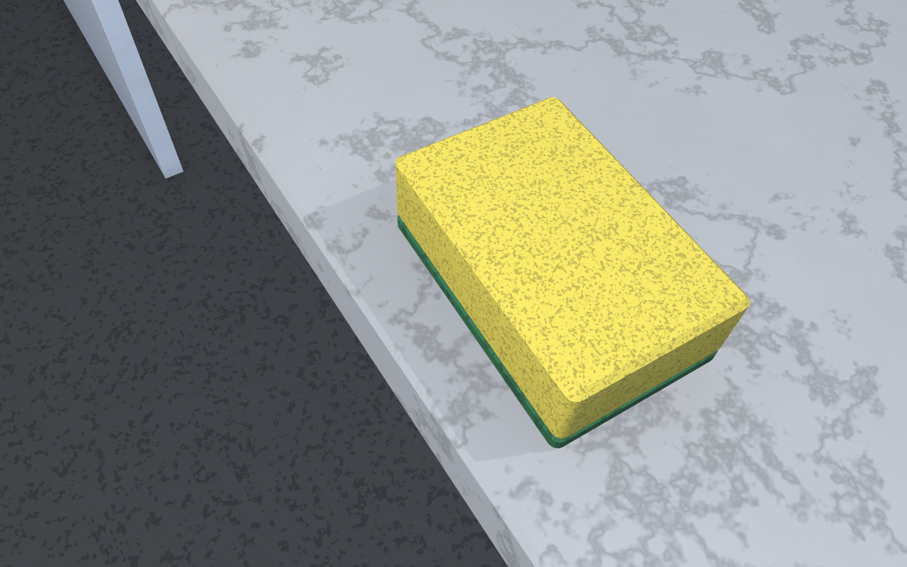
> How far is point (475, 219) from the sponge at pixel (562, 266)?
~0.029m
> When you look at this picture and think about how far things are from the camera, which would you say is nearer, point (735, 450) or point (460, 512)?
Point (735, 450)
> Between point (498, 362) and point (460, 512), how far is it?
~0.836m
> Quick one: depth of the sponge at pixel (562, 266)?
~0.201m
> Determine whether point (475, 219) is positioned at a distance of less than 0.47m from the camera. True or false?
True
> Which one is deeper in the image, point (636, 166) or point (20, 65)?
Point (20, 65)
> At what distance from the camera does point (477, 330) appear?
~0.220m
